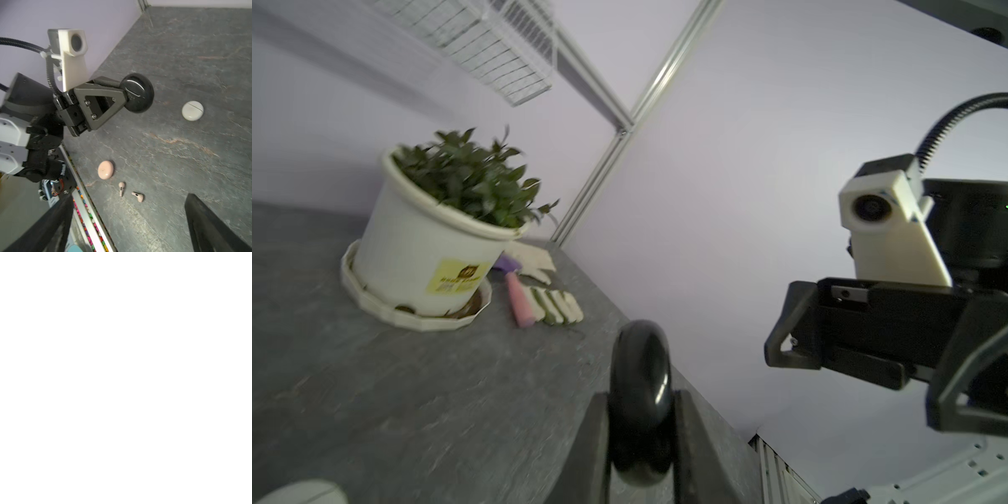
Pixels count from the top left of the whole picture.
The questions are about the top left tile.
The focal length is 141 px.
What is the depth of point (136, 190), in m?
0.357
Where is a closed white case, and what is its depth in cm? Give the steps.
Pixel: (193, 110)
Edges: (192, 100), (192, 121)
Size in pixels = 121 - 100 = 21 px
Physical size ≈ 5.1 cm
Depth = focal length · physical size / size in pixels = 141 · 5.1 / 21 = 34.2 cm
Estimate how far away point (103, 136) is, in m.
0.483
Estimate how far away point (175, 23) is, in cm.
54.3
